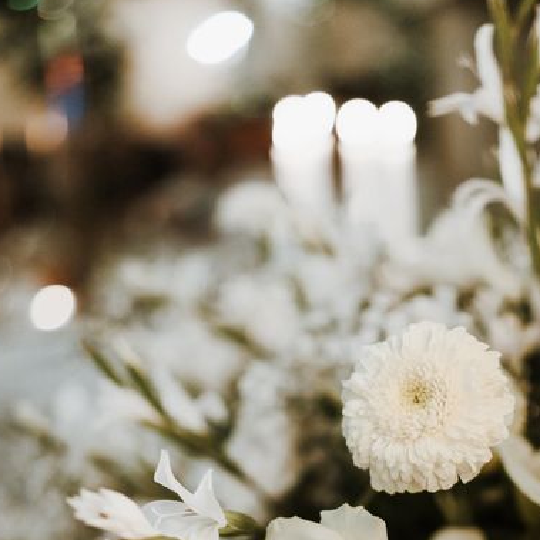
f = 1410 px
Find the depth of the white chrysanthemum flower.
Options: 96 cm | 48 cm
48 cm
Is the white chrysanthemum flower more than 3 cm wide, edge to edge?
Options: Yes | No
Yes
